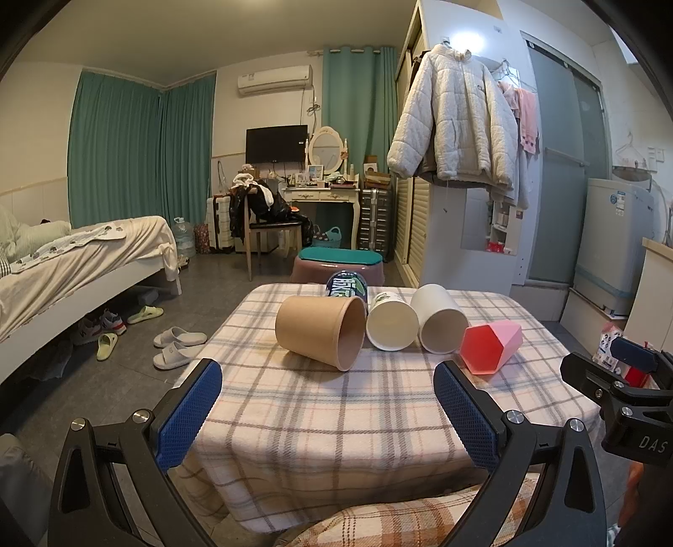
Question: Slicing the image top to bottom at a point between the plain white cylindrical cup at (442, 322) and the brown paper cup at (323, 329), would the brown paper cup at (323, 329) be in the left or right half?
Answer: left

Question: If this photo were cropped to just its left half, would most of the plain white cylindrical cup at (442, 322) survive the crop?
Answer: no

